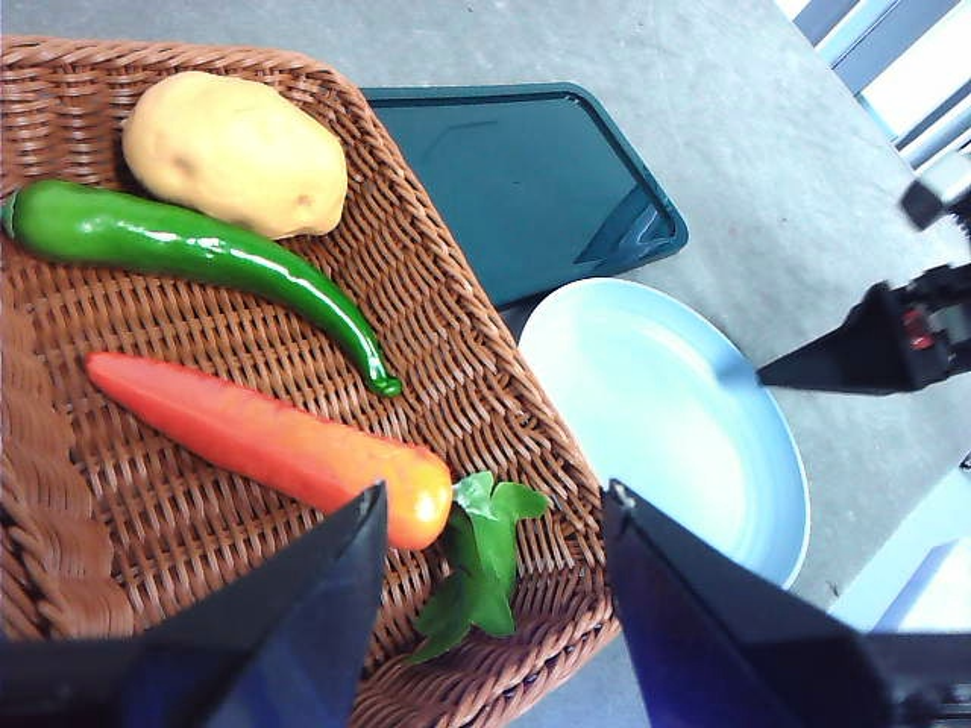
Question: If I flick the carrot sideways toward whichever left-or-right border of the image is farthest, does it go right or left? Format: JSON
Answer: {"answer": "right"}

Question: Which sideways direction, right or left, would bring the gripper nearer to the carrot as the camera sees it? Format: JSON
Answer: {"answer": "left"}

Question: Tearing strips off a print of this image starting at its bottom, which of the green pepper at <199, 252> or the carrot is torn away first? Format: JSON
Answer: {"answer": "the carrot"}

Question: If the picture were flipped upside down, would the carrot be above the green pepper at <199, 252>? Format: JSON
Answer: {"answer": "yes"}

